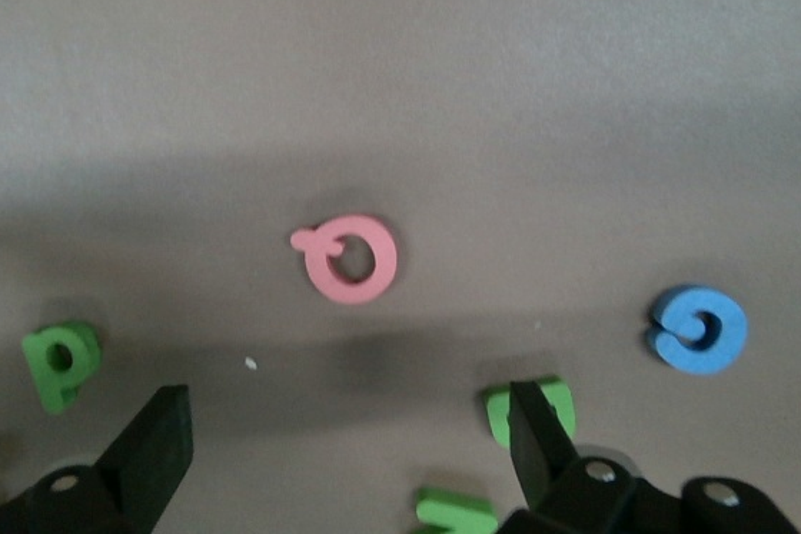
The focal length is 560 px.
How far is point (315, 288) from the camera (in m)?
0.21
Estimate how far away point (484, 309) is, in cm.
20.7
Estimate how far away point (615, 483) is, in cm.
10.0
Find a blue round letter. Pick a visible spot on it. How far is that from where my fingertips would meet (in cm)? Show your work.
Where the fingertips would meet: pixel (350, 394), depth ≈ 16.4 cm
Blue round letter: pixel (698, 328), depth ≈ 19.9 cm
Ahead = object depth - fingertip depth = 19.9 - 16.4 = 3.5 cm
Right of the fingertips ≈ 12.4 cm
Down from the fingertips ≈ -1.1 cm
Distance = √(ahead² + right² + down²) = √(3.5² + 12.4² + (-1.1)²) = 12.9 cm
